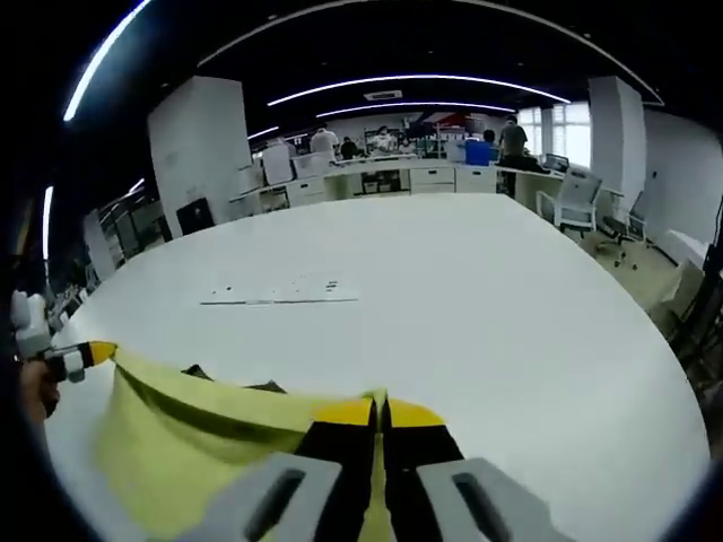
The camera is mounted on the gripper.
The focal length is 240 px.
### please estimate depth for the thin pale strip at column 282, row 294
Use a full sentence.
The thin pale strip at column 282, row 294 appears at a camera distance of 33.5 cm.

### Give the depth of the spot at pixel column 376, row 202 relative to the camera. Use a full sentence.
The photo places the spot at pixel column 376, row 202 at a depth of 75.2 cm.

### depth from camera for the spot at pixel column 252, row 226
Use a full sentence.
Seen from the camera, the spot at pixel column 252, row 226 lies at a depth of 74.5 cm.

